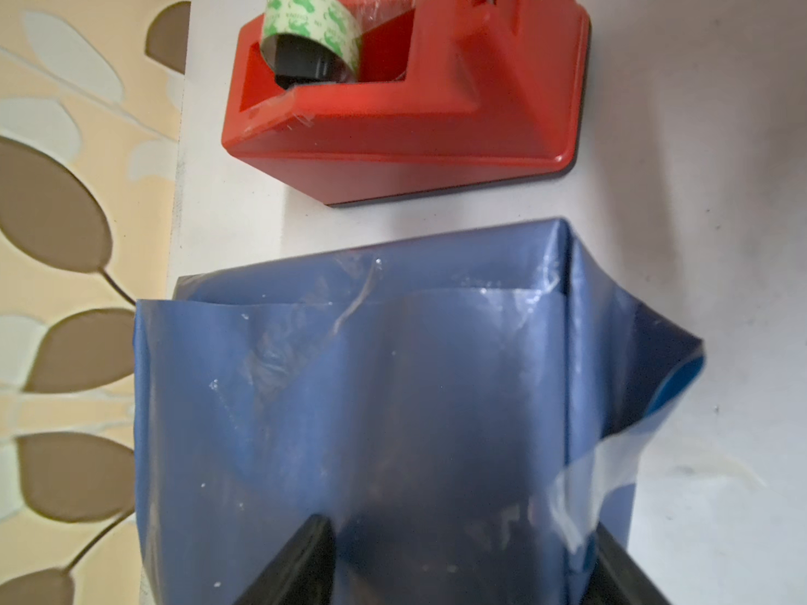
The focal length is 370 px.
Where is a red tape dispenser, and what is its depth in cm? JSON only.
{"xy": [412, 113], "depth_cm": 12.8}
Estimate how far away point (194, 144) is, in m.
0.360
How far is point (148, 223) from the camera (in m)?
0.380
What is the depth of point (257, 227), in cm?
27.7
